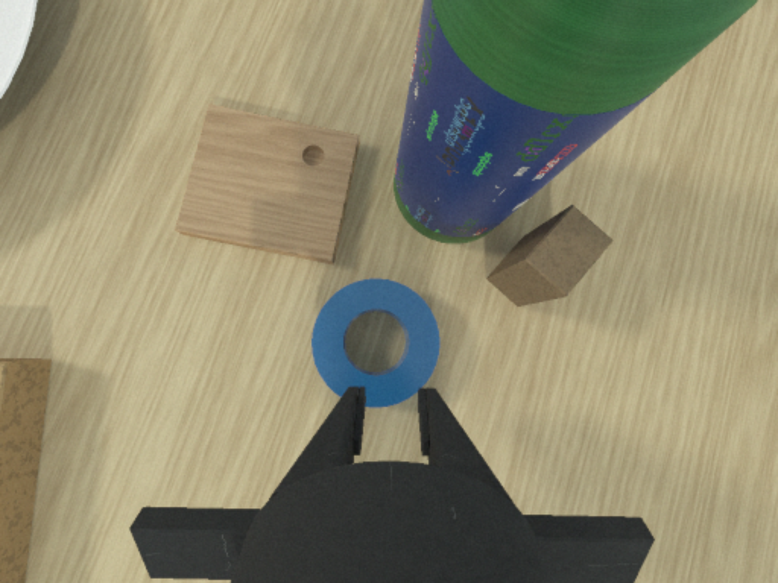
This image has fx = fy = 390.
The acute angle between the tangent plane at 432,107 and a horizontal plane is 90 deg.
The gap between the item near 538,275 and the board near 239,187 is 0.083 m.
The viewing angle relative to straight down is 8 deg.
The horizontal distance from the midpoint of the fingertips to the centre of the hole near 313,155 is 0.123 m.
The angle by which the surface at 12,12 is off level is 28 deg.
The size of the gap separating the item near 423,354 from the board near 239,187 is 0.016 m.
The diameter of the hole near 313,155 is 0.012 m.
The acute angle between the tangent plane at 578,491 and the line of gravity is 90 deg.
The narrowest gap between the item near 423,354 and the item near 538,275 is 0.038 m.
